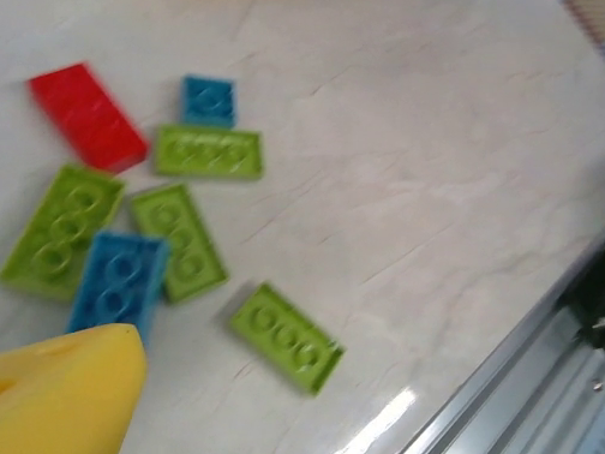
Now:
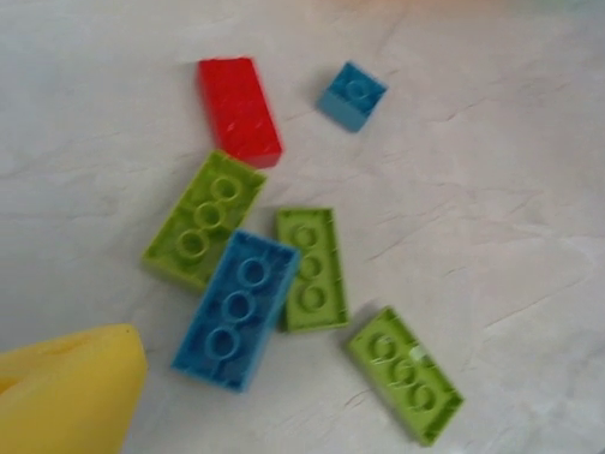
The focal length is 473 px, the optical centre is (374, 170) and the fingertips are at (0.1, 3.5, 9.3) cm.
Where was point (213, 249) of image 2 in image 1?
[77, 258]
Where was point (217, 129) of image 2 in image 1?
[67, 141]
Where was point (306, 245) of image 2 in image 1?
[171, 222]
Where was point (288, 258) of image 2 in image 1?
[156, 248]
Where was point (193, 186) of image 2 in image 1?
[47, 202]
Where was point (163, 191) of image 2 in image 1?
[14, 212]
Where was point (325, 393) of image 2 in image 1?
[213, 371]
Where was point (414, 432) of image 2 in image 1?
[303, 387]
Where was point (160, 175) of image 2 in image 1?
[8, 197]
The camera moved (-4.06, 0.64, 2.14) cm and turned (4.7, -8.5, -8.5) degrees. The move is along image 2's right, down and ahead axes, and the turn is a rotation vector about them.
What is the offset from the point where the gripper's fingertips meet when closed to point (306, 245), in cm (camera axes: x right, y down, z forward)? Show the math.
In image 1: (171, 222)
Lens distortion: small
With the camera's turn undone = (171, 222) rotated by (-4.7, 8.5, 8.5) degrees = (240, 234)
Parallax in x = 240 − 306 = -66 px
Pixels from centre = 240 − 374 = -134 px
Depth = (focal length × move right − pixels from centre × move ahead) ÷ parallax = (473 × (-4.06) − (-134) × 2.14) ÷ (-66) = (-1920.38 − (-286.76)) ÷ (-66) = -1633.62 ÷ (-66) = 24.8 cm
Right of the camera = (x − centre x) × depth ÷ focal length = (306 − 374) × 24.8 ÷ 473 = -3.6 cm
Down from the camera = (y − centre y) × depth ÷ focal length = (245 − 170) × 24.8 ÷ 473 = 3.9 cm
Offset = (right, down, depth) − fingertips = (-3.6, 3.9, 24.8) − (0.1, 3.5, 9.3) = (-3.7, 0.4, 15.5) cm
Would closing now pinch that exact spot? no
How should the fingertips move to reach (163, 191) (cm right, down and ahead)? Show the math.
In image 1: (14, 212)
Lens distortion: small
With the camera's turn undone = (14, 212) rotated by (-4.7, 8.5, 8.5) degrees = (108, 201)
Parallax in x = 108 − 163 = -55 px
Pixels from centre = 108 − 374 = -266 px
Depth = (focal length × move right − pixels from centre × move ahead) ÷ parallax = (473 × (-4.06) − (-266) × 2.14) ÷ (-55) = (-1920.38 − (-569.24)) ÷ (-55) = -1351.14 ÷ (-55) = 24.6 cm
Right of the camera = (x − centre x) × depth ÷ focal length = (163 − 374) × 24.6 ÷ 473 = -11.0 cm
Down from the camera = (y − centre y) × depth ÷ focal length = (191 − 170) × 24.6 ÷ 473 = 1.1 cm
Offset = (right, down, depth) − fingertips = (-11.0, 1.1, 24.6) − (0.1, 3.5, 9.3) = (-11.1, -2.4, 15.3) cm
Would closing now pinch that exact spot? no
